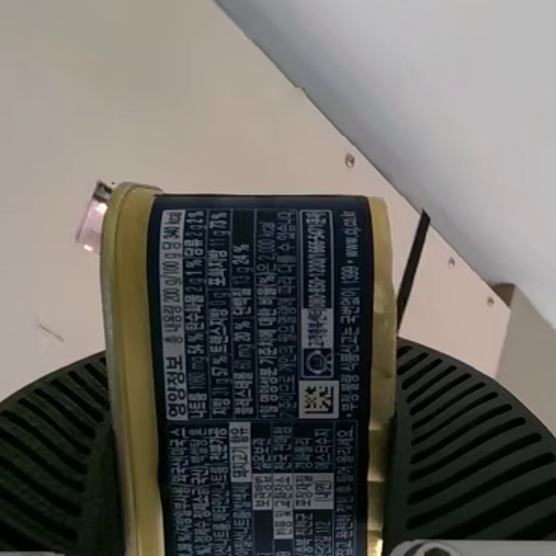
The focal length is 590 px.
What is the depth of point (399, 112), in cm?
66.4
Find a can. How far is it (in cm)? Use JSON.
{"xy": [250, 304], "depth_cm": 9.7}
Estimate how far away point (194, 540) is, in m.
0.105
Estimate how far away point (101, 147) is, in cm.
45.7
